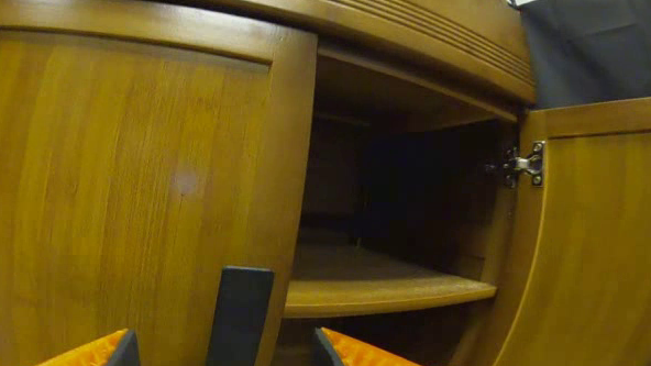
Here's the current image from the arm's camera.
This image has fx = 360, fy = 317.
nearer to lens (the dark vertical handle at column 234, row 345 / the surface at column 506, row 12) - The dark vertical handle at column 234, row 345
lens-to-surface at column 167, row 50 distance - 7 inches
camera range to the surface at column 472, row 289 - 14 inches
which farther the surface at column 149, row 106 or the surface at column 356, row 21 - The surface at column 356, row 21
the surface at column 217, row 164 range from camera - 8 inches
